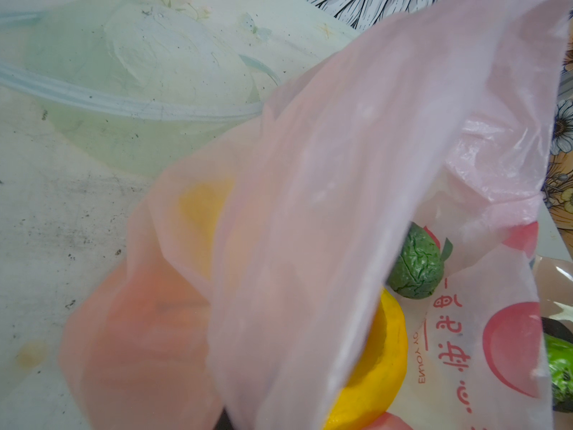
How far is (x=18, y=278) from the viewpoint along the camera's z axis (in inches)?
4.68

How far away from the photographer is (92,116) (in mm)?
165

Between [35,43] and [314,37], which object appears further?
[314,37]

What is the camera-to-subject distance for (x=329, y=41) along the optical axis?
1.258ft

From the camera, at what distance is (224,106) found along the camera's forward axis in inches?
9.09

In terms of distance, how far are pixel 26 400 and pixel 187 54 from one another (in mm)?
268

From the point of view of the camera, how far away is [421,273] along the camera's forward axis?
0.23m

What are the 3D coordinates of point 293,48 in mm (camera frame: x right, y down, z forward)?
(8, -213, 326)

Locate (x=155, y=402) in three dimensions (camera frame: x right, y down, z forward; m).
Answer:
(-0.074, 0.098, 0.131)

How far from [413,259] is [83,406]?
0.26m

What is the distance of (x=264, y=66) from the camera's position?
0.927ft

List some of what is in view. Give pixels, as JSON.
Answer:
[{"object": "larger red characters", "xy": [451, 327]}, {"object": "plastic bag", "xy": [354, 148]}, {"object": "small red lettering", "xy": [420, 361]}]

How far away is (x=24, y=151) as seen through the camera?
137 mm

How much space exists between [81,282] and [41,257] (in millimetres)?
26

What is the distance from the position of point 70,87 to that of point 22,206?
0.09 metres

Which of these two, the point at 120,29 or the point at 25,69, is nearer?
the point at 25,69

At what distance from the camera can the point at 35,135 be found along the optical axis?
0.469 feet

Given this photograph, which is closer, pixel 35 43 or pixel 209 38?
pixel 35 43
